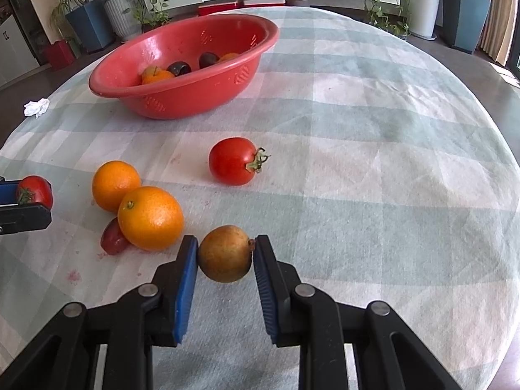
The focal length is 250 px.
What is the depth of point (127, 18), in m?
1.818
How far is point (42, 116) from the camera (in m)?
0.329
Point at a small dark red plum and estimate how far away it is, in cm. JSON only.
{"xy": [113, 237], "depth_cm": 14.8}
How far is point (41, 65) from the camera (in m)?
2.477
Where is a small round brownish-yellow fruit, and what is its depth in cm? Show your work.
Pixel: (224, 253)
Opposite edges: (221, 283), (228, 224)
Size in pixels = √((228 − 221)² + (283 − 224)²) = 59 px
Physical size ≈ 2.8 cm
Distance from the camera = focal length × physical size / size in pixels = 250 × 2.8 / 59 = 11.9 cm
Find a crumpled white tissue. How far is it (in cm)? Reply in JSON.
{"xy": [36, 106], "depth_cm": 32.4}
